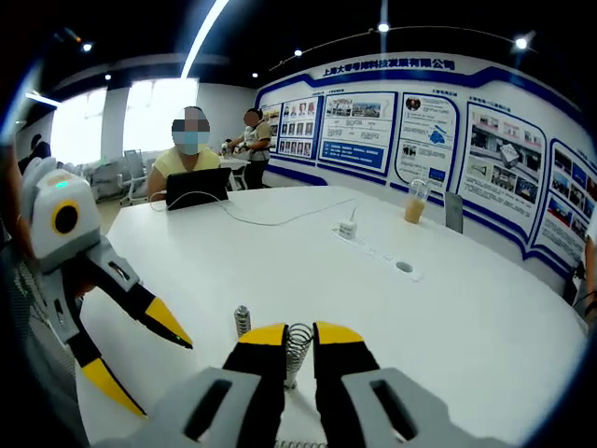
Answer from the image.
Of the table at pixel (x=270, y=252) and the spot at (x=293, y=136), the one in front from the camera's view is the table at pixel (x=270, y=252).
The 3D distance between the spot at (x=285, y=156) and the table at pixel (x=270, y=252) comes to 3.45 m.
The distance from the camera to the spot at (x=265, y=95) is 3.68 m.
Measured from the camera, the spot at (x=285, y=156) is 3.51 m away.
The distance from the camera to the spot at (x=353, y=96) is 2.11 m.
